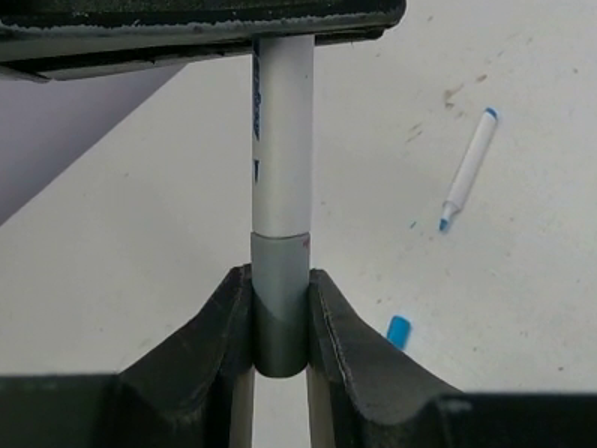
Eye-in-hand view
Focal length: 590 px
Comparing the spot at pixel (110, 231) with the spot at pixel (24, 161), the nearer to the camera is the spot at pixel (110, 231).
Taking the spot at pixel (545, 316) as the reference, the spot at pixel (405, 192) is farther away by 8.8 centimetres.
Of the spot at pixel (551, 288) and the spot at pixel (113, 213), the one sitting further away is the spot at pixel (113, 213).
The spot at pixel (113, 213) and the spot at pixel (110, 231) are 2.2 centimetres apart.
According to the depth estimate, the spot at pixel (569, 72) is 45.9 centimetres from the camera.
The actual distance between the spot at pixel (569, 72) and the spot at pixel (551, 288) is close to 19.1 centimetres.
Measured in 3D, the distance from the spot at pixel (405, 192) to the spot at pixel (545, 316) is 13.7 centimetres.
